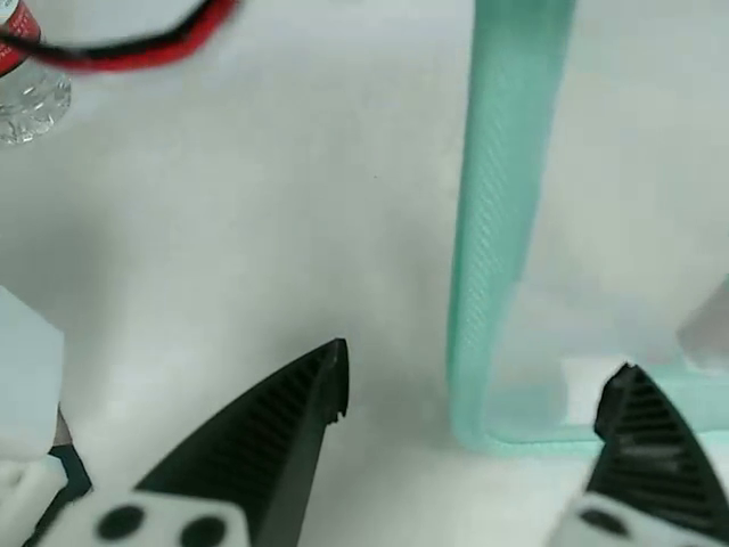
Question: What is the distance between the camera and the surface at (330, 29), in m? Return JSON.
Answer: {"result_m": 0.279}

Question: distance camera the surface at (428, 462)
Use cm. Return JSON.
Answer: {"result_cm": 17.0}

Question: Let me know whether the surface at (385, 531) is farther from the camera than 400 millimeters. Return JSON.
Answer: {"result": false}

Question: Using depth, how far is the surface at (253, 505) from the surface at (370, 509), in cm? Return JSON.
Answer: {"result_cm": 9.4}

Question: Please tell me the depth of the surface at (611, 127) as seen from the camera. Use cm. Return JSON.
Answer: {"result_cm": 23.6}

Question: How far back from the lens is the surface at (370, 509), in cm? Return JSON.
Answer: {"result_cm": 16.3}

